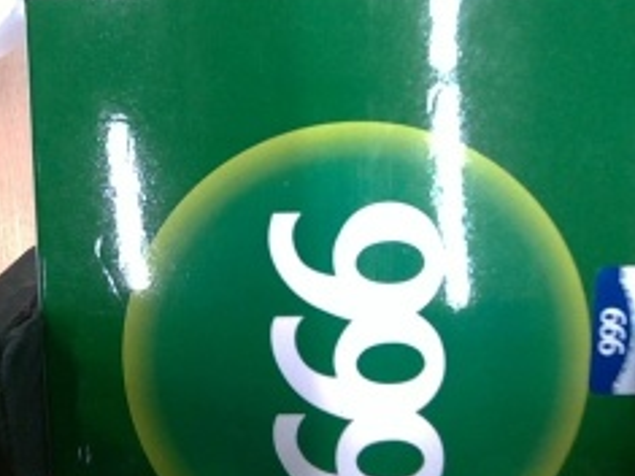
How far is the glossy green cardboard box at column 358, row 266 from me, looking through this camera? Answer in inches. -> ~2.7 inches.
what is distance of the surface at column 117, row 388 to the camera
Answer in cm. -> ~7.0 centimetres.
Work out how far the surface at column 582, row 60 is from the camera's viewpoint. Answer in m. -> ~0.069 metres.
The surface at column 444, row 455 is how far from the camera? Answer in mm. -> ~73 millimetres.
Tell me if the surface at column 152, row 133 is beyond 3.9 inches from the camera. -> No.
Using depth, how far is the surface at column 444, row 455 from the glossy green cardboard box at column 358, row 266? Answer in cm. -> ~2.6 centimetres.
